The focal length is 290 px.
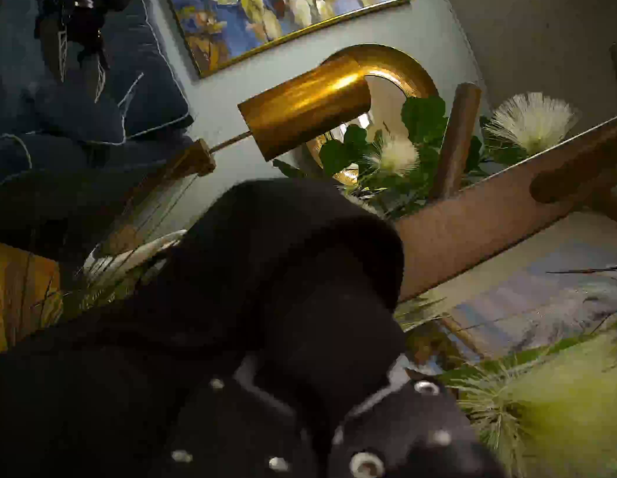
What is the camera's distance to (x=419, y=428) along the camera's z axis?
6.0 cm

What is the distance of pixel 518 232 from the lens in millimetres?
206

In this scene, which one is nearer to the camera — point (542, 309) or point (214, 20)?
point (542, 309)

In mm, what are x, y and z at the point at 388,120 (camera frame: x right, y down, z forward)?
(414, -622, 1451)

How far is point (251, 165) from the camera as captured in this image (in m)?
1.469

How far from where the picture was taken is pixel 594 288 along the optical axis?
0.616m

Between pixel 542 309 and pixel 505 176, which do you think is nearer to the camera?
pixel 505 176

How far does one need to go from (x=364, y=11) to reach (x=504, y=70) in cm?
78.8

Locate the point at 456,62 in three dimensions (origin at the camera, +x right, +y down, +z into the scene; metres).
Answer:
(0.817, -0.993, 1.435)

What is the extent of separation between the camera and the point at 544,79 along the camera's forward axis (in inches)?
42.50

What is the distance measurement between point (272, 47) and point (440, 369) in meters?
1.572

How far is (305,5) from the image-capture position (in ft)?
4.351

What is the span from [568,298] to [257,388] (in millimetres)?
921

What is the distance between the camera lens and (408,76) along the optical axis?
1.392m

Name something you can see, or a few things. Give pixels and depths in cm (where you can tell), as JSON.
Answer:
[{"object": "brass lamp", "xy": [316, 100], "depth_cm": 90.8}, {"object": "fabric", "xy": [254, 286]}]

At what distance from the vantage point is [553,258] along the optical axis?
83.6 centimetres

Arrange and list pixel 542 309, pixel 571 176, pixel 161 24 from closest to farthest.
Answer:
pixel 571 176 < pixel 542 309 < pixel 161 24

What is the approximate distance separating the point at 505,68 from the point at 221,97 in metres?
1.474
